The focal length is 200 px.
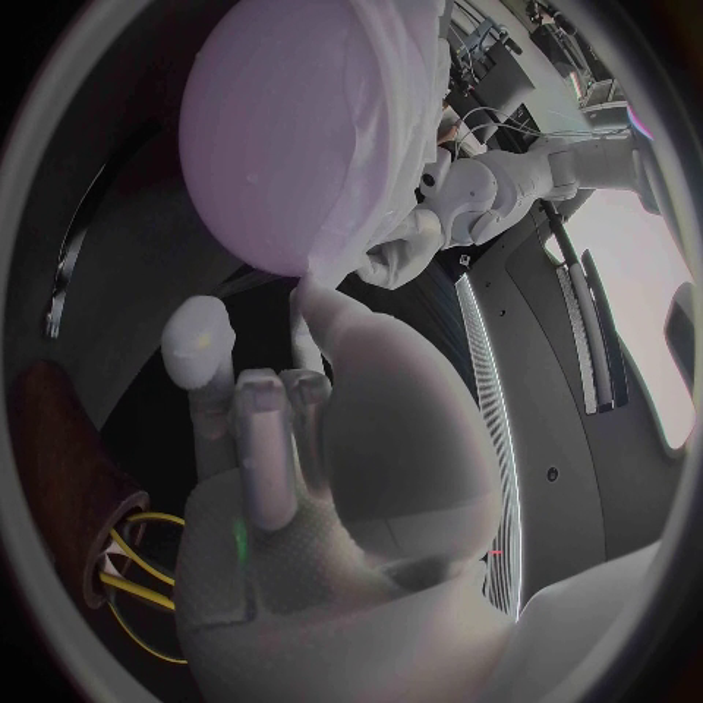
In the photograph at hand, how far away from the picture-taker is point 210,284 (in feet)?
0.788

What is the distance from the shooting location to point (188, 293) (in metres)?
0.203

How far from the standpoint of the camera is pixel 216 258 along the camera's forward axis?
0.221 m
